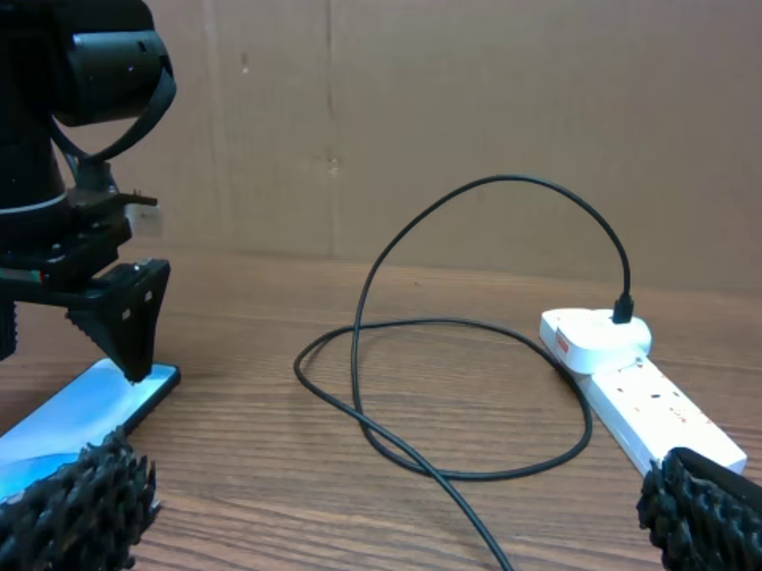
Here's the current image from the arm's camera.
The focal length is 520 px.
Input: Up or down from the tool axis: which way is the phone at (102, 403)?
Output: The gripper should go down.
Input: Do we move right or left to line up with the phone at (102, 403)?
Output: My answer: left.
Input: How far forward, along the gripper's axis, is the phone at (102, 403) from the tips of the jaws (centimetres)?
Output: The phone at (102, 403) is 23.2 centimetres ahead.
